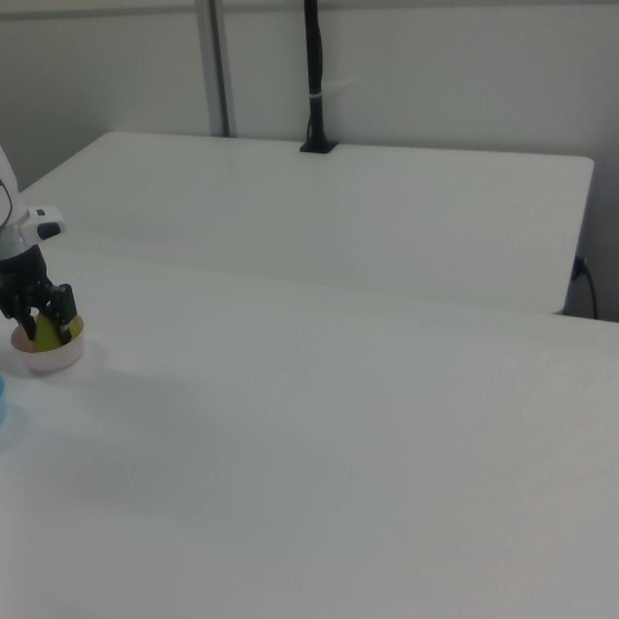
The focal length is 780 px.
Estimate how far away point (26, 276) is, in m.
1.147
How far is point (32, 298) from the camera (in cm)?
117.8
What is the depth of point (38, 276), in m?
1.160
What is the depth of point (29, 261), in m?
1.141
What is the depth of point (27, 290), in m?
1.185
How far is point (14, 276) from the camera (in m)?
1.142
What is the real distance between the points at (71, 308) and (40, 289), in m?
0.058
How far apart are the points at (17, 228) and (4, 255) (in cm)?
4.4
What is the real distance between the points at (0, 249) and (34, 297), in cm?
10.3
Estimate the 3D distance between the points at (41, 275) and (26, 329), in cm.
12.3
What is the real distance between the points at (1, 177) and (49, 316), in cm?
23.6
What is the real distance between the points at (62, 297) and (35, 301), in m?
0.047
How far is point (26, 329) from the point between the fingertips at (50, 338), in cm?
4.1
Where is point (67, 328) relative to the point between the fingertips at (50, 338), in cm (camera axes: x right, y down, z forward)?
3.2, -1.7, -3.1
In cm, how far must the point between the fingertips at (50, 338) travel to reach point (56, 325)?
5.3
